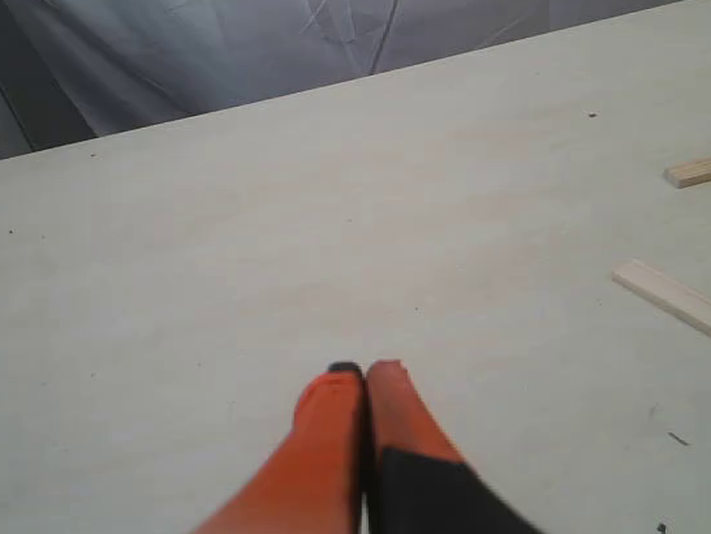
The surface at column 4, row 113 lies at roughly 101.1 centimetres from the camera.
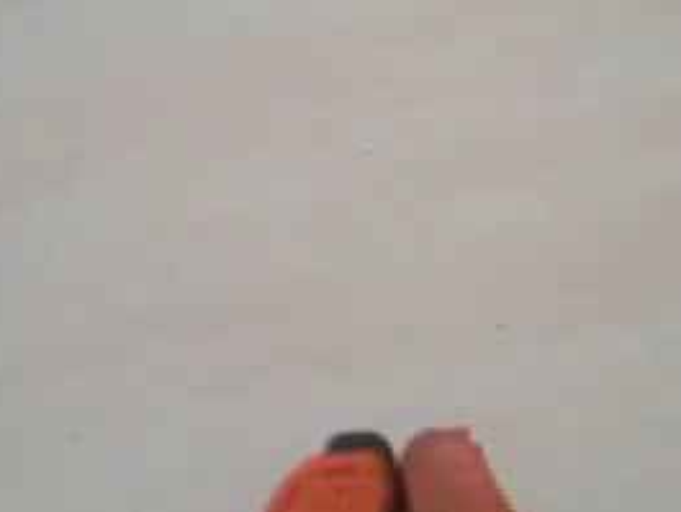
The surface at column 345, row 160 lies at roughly 45.9 centimetres from the camera.
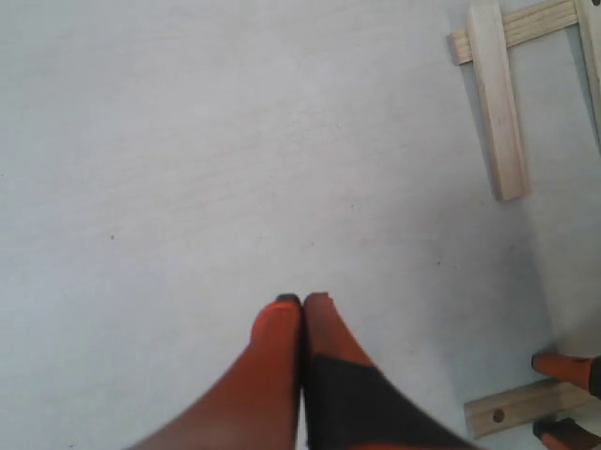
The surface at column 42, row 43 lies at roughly 22.0 centimetres from the camera.
